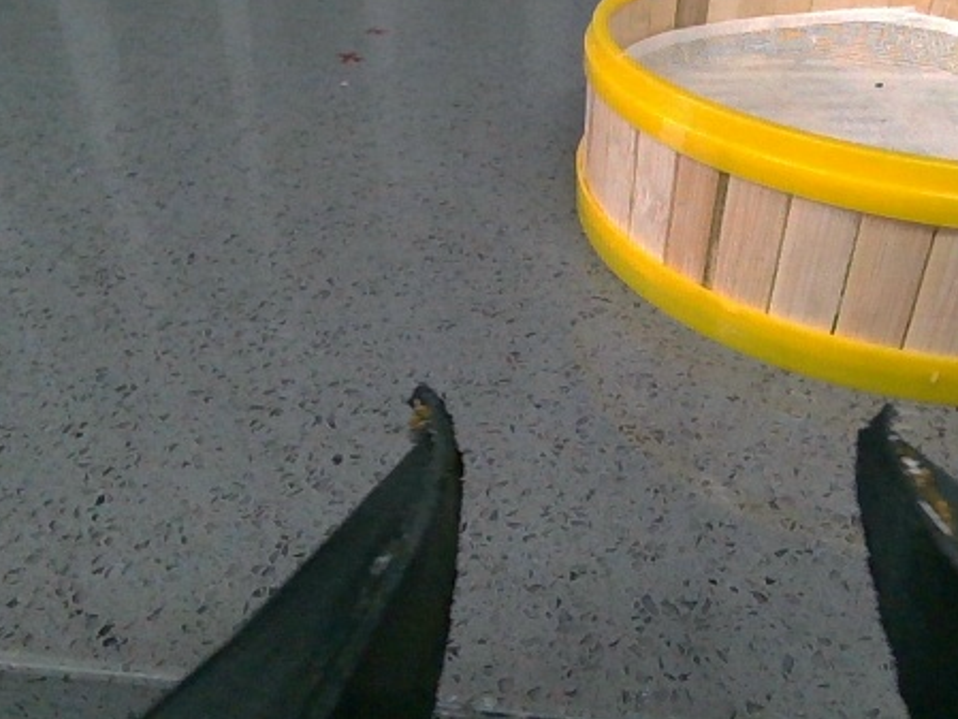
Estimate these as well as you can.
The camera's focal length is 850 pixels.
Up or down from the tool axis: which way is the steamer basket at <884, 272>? down
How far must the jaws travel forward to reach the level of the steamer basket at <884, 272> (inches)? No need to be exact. 4 inches
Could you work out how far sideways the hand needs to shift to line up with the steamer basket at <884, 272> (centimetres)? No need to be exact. right: 7 centimetres
